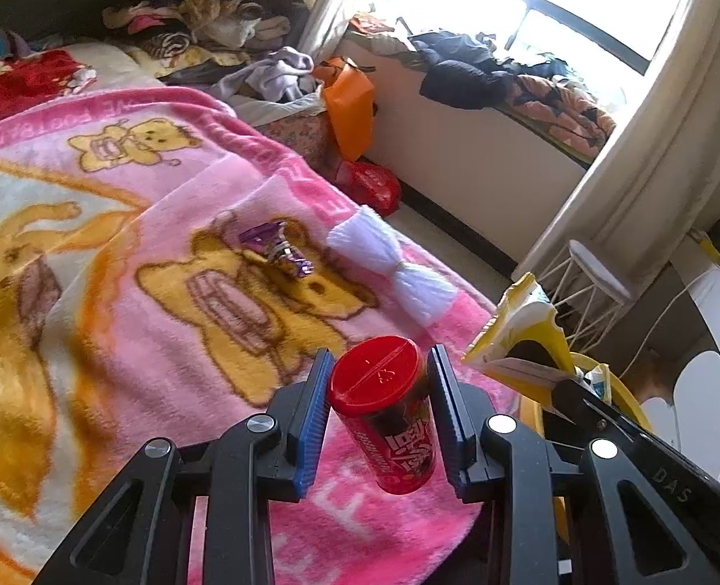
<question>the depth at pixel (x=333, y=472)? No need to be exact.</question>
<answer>~0.21 metres</answer>
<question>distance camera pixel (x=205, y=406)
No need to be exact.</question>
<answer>~0.21 metres</answer>
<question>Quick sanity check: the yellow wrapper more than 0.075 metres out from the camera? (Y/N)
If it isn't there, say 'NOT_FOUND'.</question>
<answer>Y</answer>
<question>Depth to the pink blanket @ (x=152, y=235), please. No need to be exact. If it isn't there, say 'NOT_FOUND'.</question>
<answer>~0.28 metres</answer>
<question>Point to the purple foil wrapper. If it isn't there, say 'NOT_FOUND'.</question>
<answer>(x=275, y=252)</answer>
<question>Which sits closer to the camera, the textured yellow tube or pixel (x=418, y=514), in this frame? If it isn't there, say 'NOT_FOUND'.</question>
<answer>NOT_FOUND</answer>
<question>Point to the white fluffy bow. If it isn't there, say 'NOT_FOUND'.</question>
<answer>(x=399, y=269)</answer>
